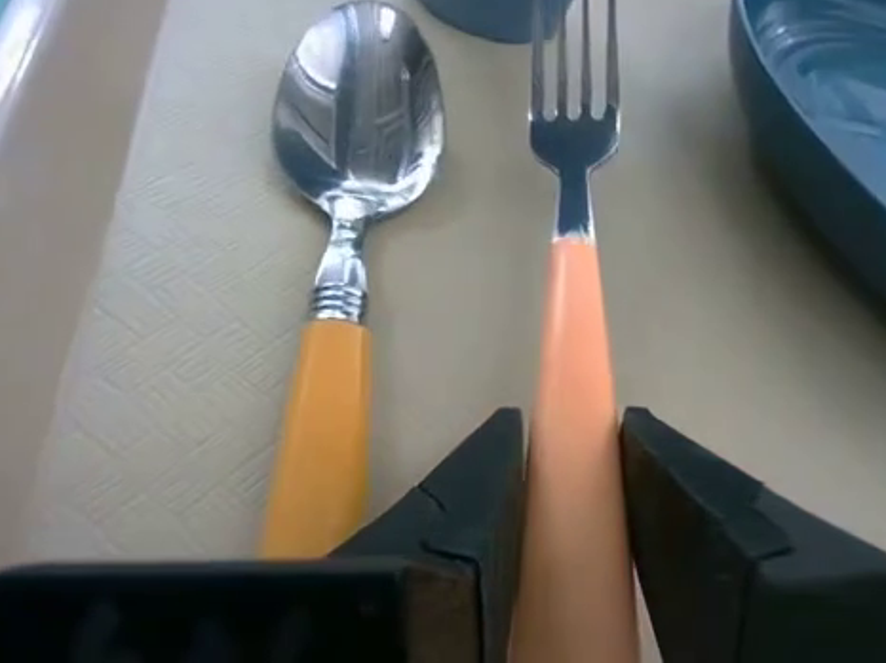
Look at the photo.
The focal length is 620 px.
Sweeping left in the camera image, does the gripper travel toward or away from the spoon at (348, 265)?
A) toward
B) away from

A) toward

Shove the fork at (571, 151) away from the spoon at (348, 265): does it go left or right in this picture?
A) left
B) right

B) right

